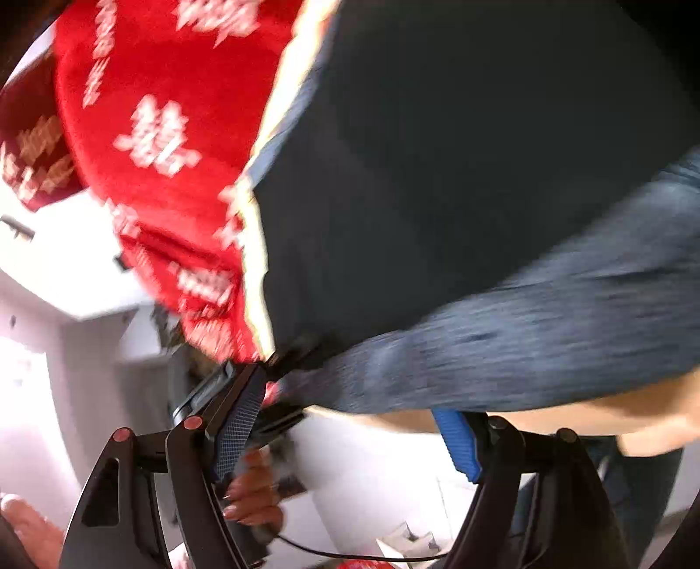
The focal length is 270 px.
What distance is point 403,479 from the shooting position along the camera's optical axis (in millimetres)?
1134

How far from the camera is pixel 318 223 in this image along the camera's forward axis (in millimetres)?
228

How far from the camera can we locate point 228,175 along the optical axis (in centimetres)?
51.8

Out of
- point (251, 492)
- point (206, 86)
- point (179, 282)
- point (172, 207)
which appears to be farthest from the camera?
point (179, 282)

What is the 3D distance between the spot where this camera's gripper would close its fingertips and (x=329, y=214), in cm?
13.2

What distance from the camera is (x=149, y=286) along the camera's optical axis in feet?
3.927

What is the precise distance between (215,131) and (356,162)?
407 mm

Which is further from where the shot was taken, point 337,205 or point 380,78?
point 337,205

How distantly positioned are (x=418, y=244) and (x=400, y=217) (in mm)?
20

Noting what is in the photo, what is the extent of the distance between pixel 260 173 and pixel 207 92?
0.200 m

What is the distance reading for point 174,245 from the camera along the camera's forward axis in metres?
0.838

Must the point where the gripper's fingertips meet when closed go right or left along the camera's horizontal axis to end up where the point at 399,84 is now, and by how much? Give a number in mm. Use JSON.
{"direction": "right", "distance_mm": 31}

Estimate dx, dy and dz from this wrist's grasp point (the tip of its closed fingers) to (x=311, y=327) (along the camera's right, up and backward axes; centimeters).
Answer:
(-3.1, 0.9, -12.1)

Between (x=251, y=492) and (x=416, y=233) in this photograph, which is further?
(x=251, y=492)

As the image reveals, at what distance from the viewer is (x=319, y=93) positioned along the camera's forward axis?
0.218m

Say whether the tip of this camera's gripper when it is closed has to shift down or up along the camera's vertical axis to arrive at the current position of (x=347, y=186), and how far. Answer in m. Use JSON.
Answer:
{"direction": "up", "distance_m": 0.116}

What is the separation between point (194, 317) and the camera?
153.6 centimetres

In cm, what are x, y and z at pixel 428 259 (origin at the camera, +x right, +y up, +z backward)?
(4.2, 1.9, -12.7)

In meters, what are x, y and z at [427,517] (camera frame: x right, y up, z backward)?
(0.428, -1.118, -0.972)

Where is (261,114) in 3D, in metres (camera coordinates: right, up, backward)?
(-0.144, 0.323, -0.378)

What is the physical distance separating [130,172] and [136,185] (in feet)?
0.177

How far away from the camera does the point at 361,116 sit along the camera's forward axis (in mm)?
153

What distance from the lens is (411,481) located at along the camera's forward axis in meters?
1.074

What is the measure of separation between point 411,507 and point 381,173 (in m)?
1.561

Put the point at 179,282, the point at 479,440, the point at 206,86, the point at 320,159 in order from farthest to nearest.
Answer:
the point at 179,282, the point at 206,86, the point at 320,159, the point at 479,440

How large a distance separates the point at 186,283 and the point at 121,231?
47.5cm

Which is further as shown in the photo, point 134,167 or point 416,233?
point 134,167
